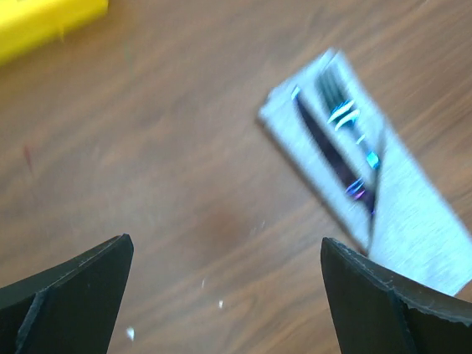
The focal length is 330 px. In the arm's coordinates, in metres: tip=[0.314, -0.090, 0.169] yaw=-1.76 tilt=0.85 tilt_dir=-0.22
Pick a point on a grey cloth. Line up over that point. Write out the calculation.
Grey cloth: at (415, 237)
Where the gripper would land: (226, 217)
Offset right in the image ≈ 0.171 m
Offset up in the image ≈ -0.016 m
Image right, in the arm's axes = (cos(yaw), sin(yaw)) = (cos(-1.76), sin(-1.76)) = (-0.188, -0.982)
Image up, in the arm's axes = (-sin(yaw), cos(yaw)) = (0.982, -0.188)
Move = offset right · image right + offset up · image up = 0.171 · (-0.188, -0.982) + (-0.016) · (0.982, -0.188) = (-0.048, -0.165) m
Target = tip + move = (0.314, -0.090) + (-0.048, -0.165) = (0.266, -0.255) m
Distance to move = √((-0.048)² + (-0.165)²) = 0.172 m
Lined up before moving (within 0.02 m)? 0.172 ≥ 0.02, so no
